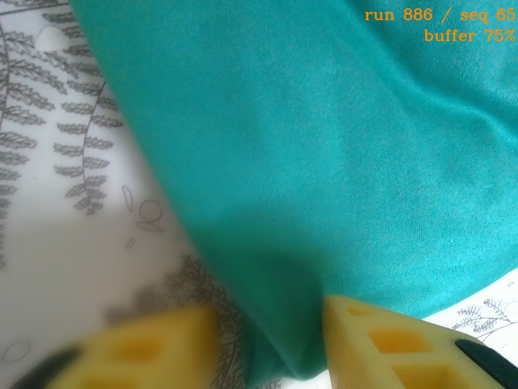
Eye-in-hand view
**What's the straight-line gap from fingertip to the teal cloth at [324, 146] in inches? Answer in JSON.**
{"value_in": 2.0}

